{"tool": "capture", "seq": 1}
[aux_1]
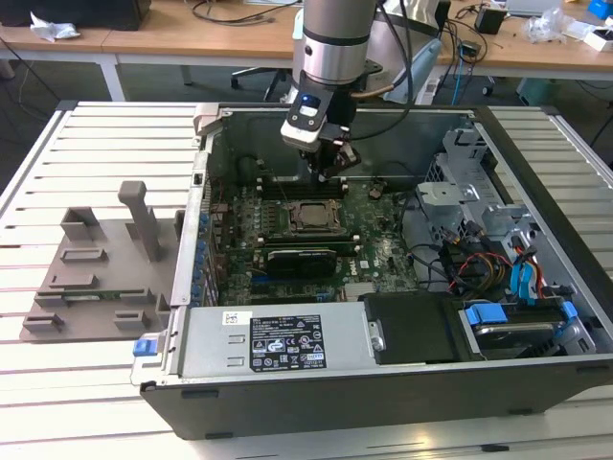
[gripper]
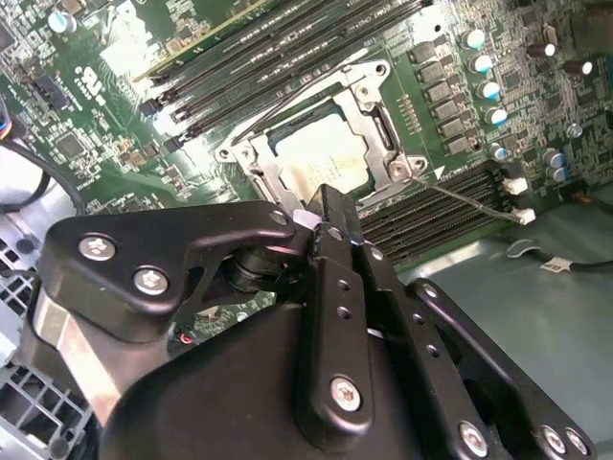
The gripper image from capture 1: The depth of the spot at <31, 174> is 22.8 cm.
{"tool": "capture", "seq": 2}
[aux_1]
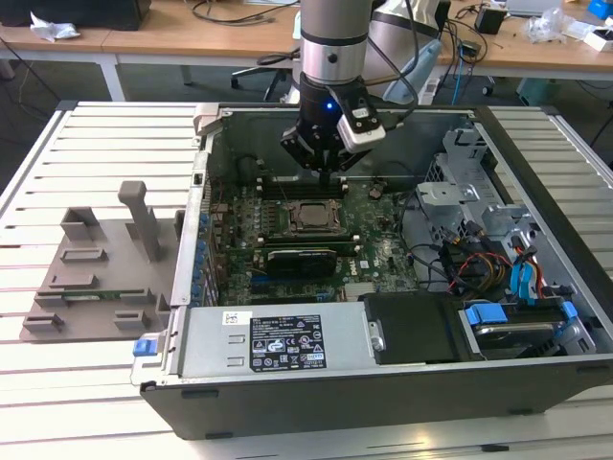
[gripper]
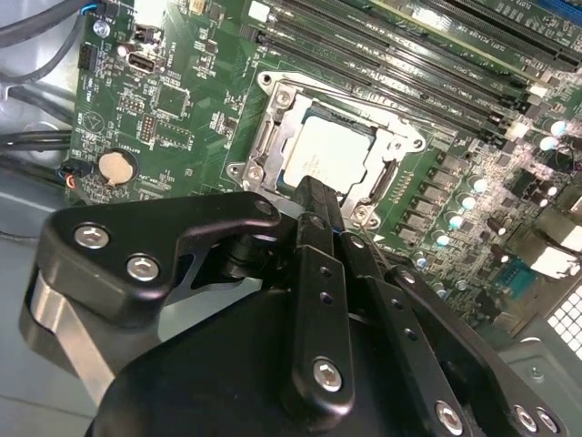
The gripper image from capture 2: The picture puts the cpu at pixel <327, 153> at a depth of 20.7 cm.
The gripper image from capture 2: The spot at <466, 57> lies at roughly 18.9 cm from the camera.
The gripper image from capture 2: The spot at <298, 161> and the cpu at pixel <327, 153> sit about 1.7 cm from each other.
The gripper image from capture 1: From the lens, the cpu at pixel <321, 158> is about 20.7 cm away.
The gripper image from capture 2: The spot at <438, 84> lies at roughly 19.6 cm from the camera.
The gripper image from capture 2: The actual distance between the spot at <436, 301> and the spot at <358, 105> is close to 12.8 cm.
